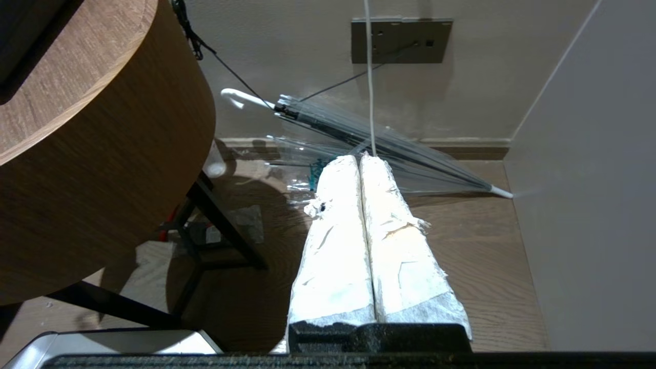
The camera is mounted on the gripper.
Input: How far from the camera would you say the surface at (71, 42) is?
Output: roughly 28.8 cm
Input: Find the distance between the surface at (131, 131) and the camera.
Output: roughly 27.5 cm
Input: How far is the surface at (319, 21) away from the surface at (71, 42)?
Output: roughly 39.1 cm
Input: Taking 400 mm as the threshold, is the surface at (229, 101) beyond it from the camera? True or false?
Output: true
